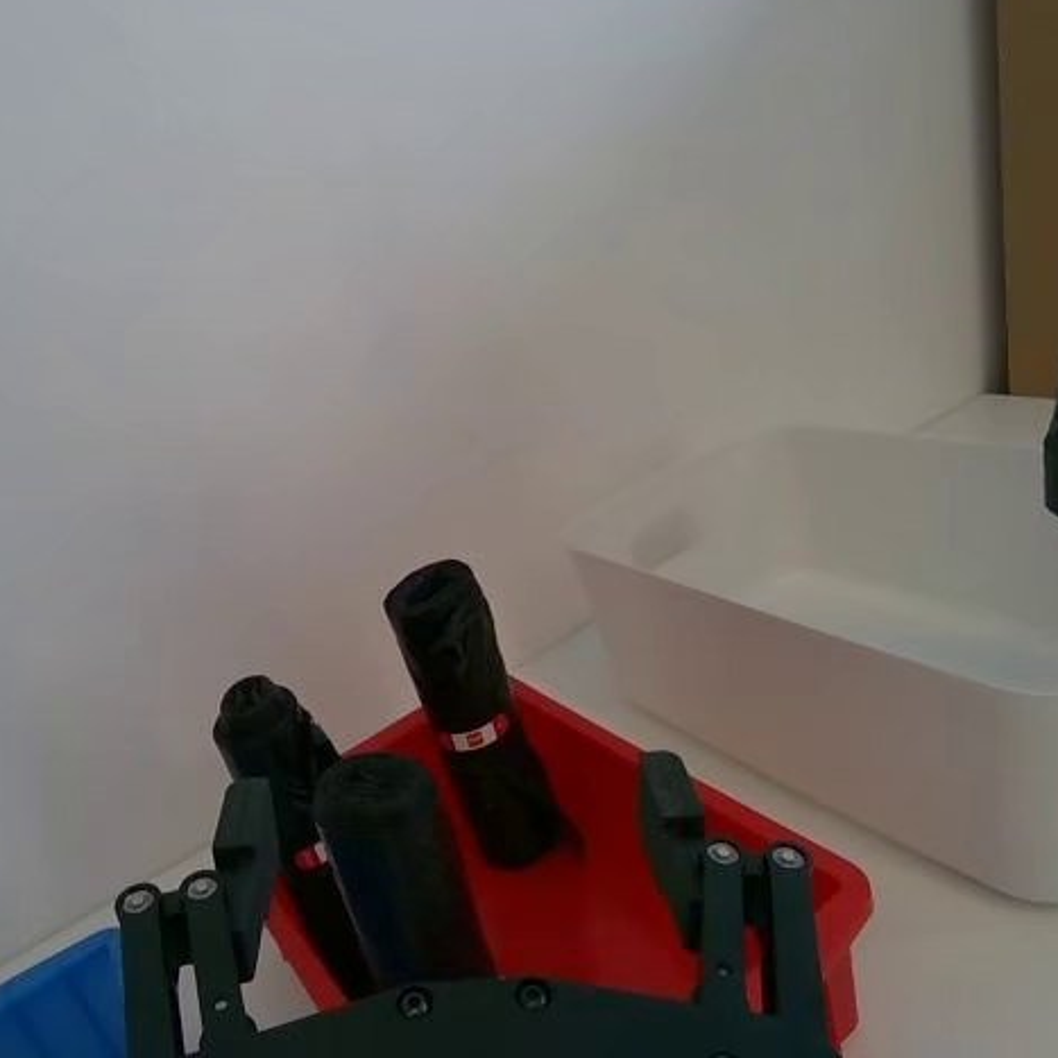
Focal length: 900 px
Would a 7 cm slot accommodate the black roll seen at (438,610) widthwise? Yes
ok so the black roll seen at (438,610) and the white box, which one is further away from the camera in this shot The white box
